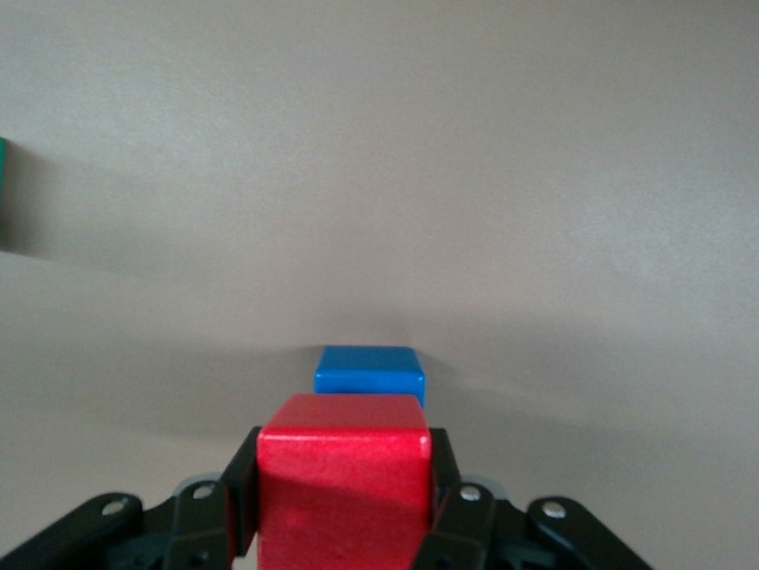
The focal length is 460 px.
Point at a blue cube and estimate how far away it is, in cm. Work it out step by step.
Pixel: (349, 368)
Edge pixels: (319, 364), (425, 378)
Size in the image = √((425 − 319)² + (378 − 364)²) = 107 px
Actual size ≈ 5.0 cm
Depth = focal length × actual size ÷ size in the image = 460 × 5.0 ÷ 107 = 21.5 cm
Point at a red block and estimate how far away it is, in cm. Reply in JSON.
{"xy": [344, 457], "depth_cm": 13.4}
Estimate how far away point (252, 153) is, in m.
0.239
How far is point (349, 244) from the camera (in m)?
0.245
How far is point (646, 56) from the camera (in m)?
0.241
